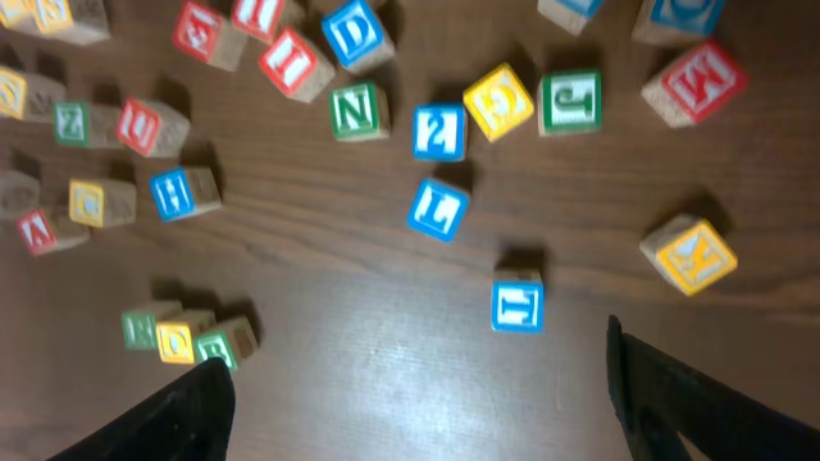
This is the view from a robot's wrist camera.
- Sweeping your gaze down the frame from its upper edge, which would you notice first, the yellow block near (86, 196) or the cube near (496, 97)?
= the cube
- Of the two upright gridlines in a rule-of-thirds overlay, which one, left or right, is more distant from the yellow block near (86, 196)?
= right
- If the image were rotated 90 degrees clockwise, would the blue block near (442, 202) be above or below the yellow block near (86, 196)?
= below
